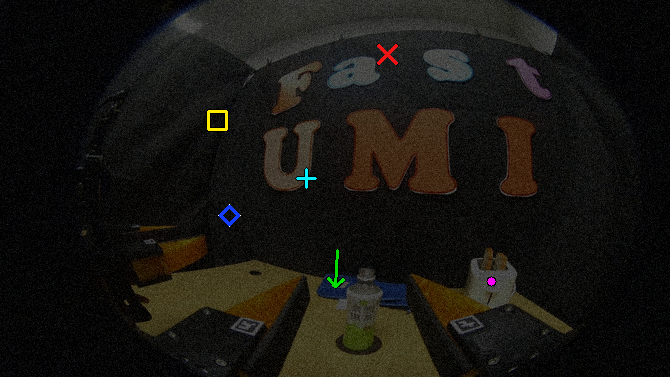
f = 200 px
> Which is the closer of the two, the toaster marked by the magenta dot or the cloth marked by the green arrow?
toaster
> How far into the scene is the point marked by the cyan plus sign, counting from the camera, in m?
0.671
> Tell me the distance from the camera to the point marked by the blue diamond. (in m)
0.838
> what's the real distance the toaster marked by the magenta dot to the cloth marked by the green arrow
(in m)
0.421
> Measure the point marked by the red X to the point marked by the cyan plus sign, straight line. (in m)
0.713
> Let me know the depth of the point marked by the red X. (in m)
0.629
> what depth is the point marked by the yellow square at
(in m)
0.960
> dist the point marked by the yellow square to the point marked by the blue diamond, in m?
0.665
